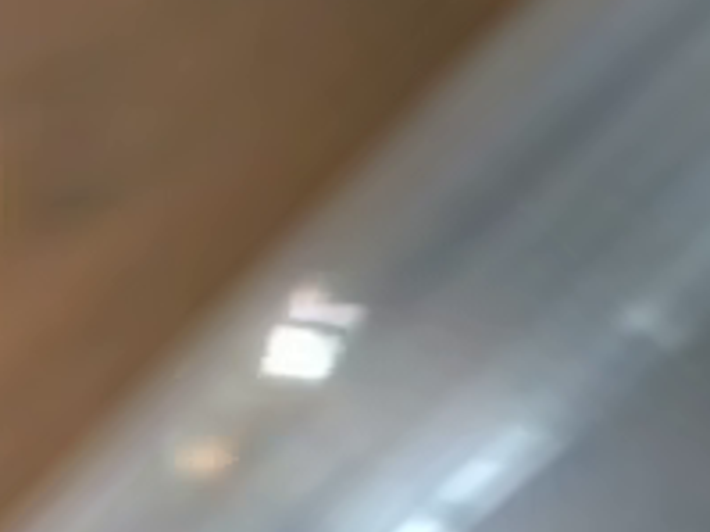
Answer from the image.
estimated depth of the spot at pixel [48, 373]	31.3 centimeters
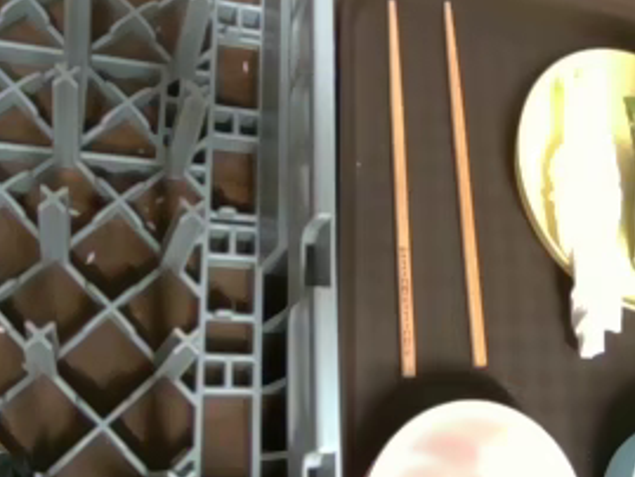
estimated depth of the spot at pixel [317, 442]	29.8 centimeters
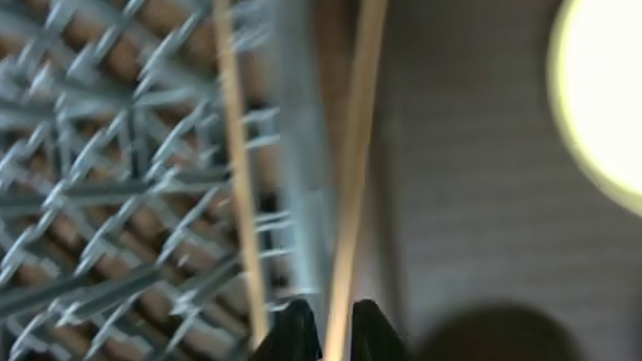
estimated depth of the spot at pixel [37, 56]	26.7 centimeters
